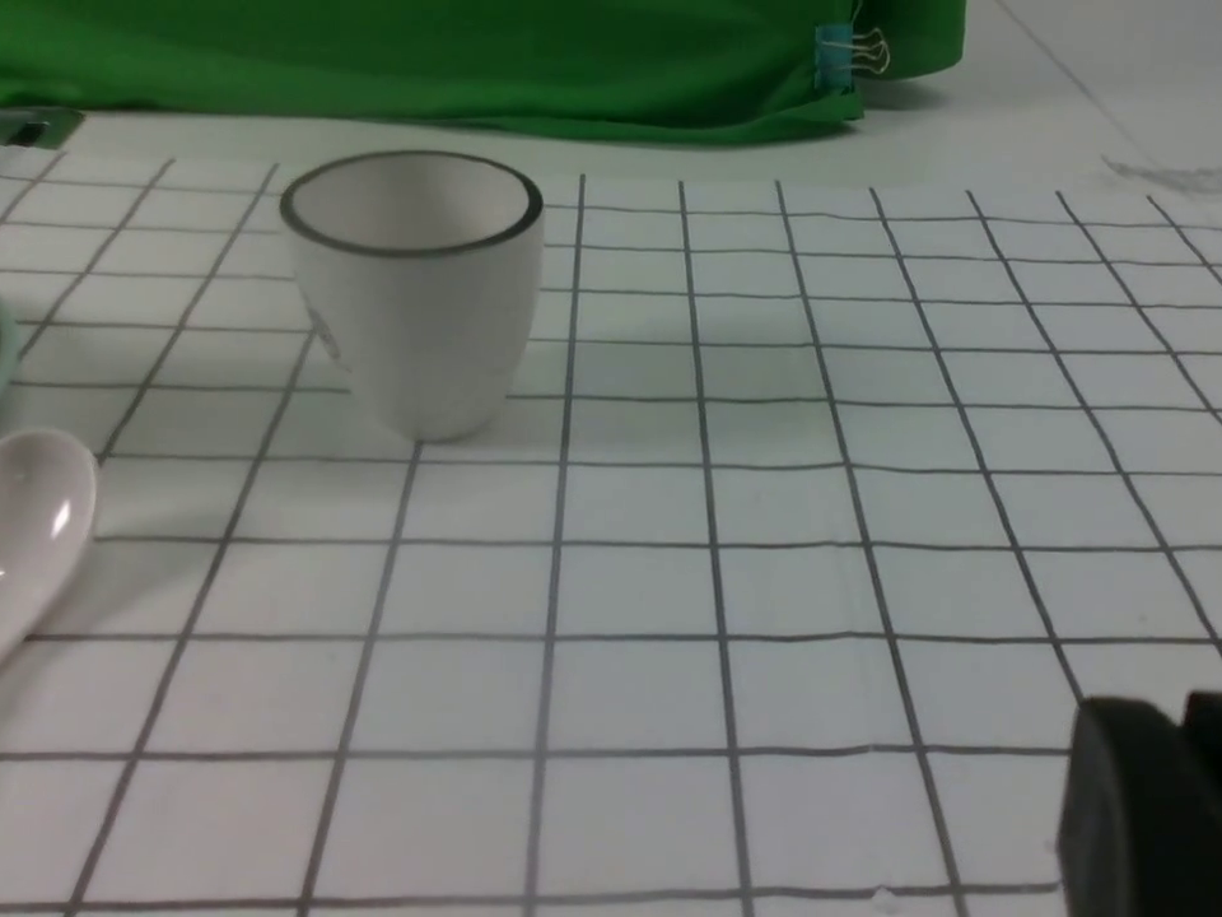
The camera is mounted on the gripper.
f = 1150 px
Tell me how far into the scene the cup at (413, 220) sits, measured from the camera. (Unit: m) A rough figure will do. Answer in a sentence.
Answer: From the lens, the cup at (413, 220) is about 0.38 meters away.
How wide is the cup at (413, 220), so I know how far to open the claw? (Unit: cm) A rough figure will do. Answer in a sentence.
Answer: The cup at (413, 220) is approximately 7 centimeters in width.
